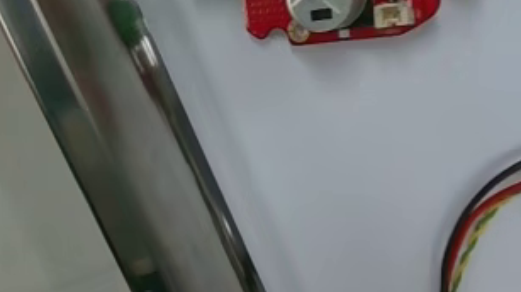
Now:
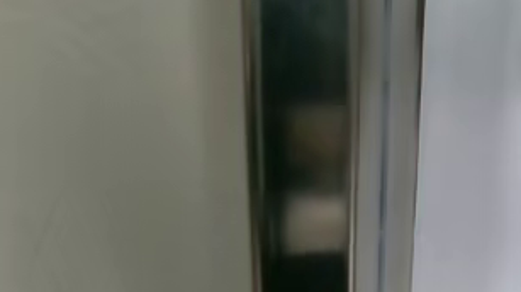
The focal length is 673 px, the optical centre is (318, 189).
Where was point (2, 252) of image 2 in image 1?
[64, 167]
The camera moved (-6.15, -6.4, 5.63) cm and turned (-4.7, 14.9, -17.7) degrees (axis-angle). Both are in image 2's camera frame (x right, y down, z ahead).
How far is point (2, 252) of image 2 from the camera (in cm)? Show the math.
Same point in image 1: (64, 167)
Lens distortion: small
Without the rotation = (64, 167) rotated by (4.7, -14.9, 17.7) degrees = (-133, -14)
Shift in y = -14 − 252 = -266 px
Pixels from centre = -14 − 189 = -203 px
Depth = (focal length × move down − pixels from centre × move ahead) ÷ shift = (673 × (-6.4) − (-203) × 5.63) ÷ (-266) = (-4307.2 − (-1142.89)) ÷ (-266) = -3164.31 ÷ (-266) = 11.9 cm
